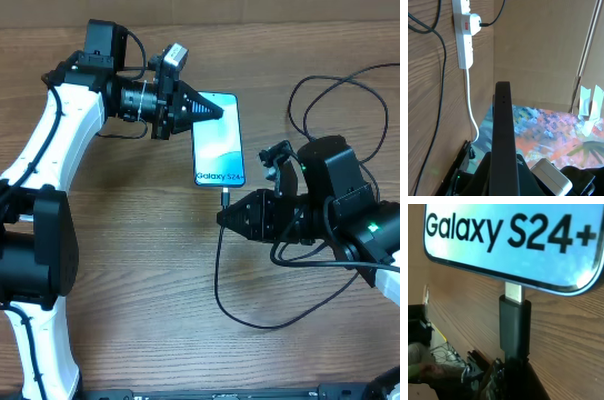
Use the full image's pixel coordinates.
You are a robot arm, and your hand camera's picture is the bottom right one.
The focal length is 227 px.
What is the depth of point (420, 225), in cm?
79.2
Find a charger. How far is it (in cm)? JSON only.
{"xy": [514, 323], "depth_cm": 8.6}
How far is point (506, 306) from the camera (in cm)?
8.8
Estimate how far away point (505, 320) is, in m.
0.090
